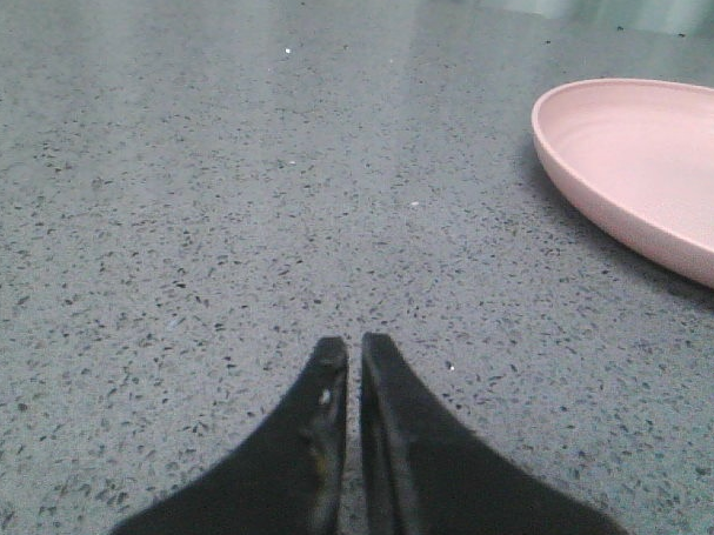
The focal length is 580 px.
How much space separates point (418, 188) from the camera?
0.895 feet

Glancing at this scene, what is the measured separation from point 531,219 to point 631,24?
0.46m

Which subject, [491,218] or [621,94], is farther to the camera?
[621,94]

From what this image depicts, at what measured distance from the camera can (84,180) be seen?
242 mm

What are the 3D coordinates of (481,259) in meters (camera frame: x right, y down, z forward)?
(0.050, -0.003, 0.233)

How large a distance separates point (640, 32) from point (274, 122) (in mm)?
480

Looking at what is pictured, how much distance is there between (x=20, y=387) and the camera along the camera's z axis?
0.16 metres

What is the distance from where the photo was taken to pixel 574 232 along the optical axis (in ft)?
0.85

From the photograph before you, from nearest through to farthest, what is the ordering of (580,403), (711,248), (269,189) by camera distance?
1. (580,403)
2. (711,248)
3. (269,189)

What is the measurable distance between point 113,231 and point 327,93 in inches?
7.19

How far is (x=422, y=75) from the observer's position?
0.41 metres

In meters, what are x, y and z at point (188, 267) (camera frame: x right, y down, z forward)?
(-0.060, 0.000, 0.206)

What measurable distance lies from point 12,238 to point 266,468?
0.595 feet

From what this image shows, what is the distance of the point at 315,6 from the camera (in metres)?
0.52

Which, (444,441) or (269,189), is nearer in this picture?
(444,441)

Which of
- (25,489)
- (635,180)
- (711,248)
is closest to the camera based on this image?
(25,489)

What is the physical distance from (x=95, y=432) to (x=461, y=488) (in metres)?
0.12

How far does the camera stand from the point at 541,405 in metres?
0.18

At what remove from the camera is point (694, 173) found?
0.31 metres

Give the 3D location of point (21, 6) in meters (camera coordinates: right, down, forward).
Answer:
(-0.244, -0.190, 0.416)

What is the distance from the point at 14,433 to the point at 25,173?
0.439 ft

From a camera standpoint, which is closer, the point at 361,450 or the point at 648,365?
the point at 361,450

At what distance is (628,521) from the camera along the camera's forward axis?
15.0 centimetres
